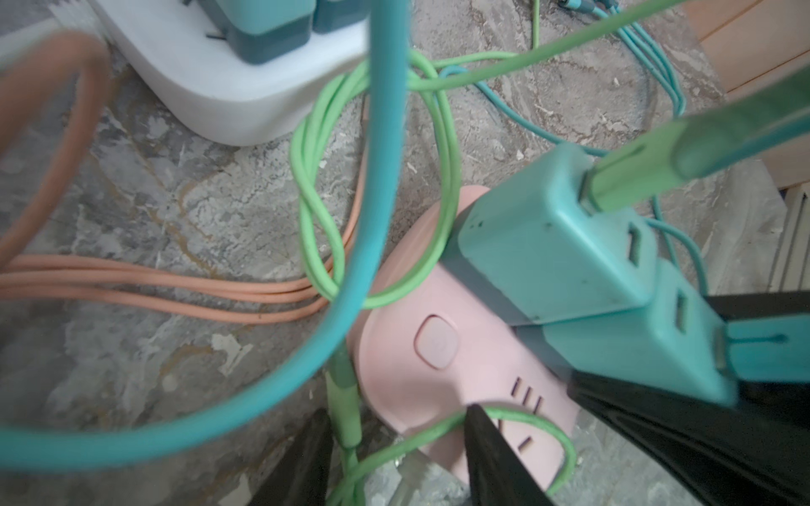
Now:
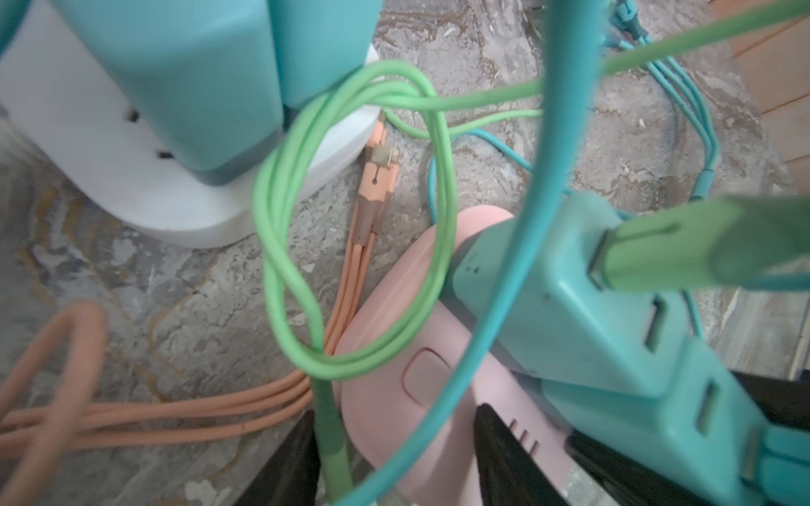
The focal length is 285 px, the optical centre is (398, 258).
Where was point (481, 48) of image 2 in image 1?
[471, 1]
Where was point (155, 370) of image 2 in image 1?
[185, 232]
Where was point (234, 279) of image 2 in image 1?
[255, 164]
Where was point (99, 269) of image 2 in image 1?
[136, 139]
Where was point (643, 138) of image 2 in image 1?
[618, 94]
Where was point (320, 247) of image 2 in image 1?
[332, 147]
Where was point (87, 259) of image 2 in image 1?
[125, 129]
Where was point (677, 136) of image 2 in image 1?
[649, 97]
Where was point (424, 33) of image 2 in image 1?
out of view
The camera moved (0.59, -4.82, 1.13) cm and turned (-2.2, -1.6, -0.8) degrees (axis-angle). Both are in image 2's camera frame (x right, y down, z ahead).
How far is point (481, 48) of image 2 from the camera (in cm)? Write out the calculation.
Match in image 1: (471, 1)
Lens distortion: small, but non-square pixels can throw off triangulation
Depth ≈ 16.4 cm
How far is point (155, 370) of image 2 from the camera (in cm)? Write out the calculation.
Match in image 1: (185, 232)
Lens distortion: small
Corrected for the turn = (185, 232) rotated by (2.2, 1.6, 0.8) degrees = (197, 219)
Disparity in y = 219 − 370 = -151 px
Pixels from centre = 219 − 258 = -39 px
Depth = (focal length × move down − pixels from centre × move ahead) / disparity = (285 × (-4.82) − (-39) × 1.13) / (-151) = (-1373.7 − (-44.07)) / (-151) = -1329.63 / (-151) = 8.8 cm
